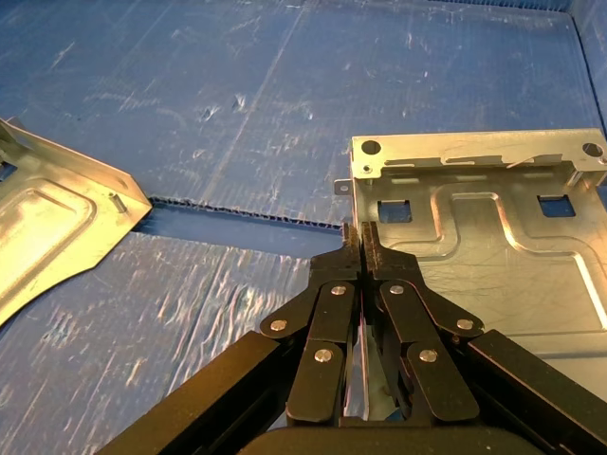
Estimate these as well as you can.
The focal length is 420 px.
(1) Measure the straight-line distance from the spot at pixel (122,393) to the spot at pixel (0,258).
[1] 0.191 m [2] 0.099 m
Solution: [2]
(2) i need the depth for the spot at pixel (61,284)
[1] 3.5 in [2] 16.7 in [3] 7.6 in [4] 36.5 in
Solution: [3]
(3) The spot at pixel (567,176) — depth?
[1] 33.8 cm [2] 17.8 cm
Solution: [2]
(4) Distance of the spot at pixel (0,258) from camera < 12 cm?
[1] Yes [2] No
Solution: [2]
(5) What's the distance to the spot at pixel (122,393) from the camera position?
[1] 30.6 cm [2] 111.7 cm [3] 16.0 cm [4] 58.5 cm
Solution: [3]
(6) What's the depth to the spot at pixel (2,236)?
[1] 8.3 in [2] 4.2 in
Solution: [1]
